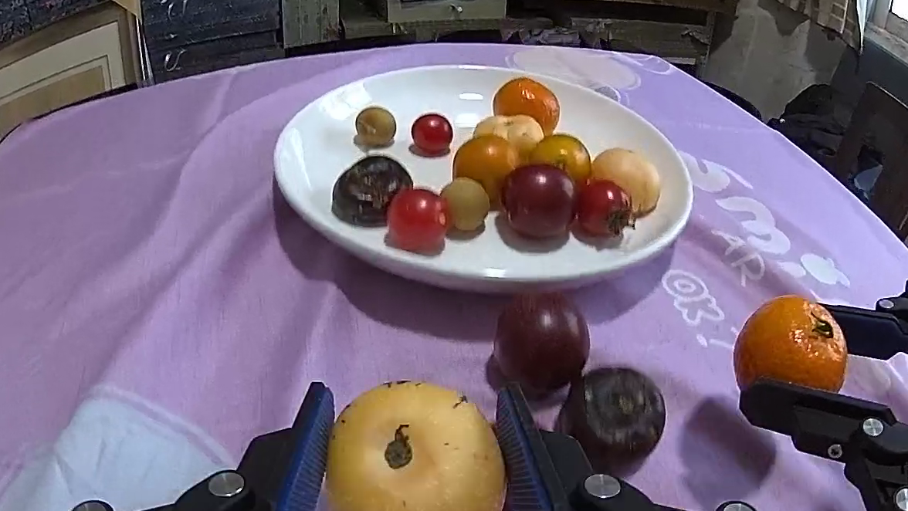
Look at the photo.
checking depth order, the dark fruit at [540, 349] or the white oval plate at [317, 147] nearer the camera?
dark fruit
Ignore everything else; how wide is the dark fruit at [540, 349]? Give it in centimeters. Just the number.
3.8
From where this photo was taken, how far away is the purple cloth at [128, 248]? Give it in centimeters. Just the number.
26.0
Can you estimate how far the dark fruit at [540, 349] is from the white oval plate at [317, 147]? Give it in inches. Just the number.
8.1
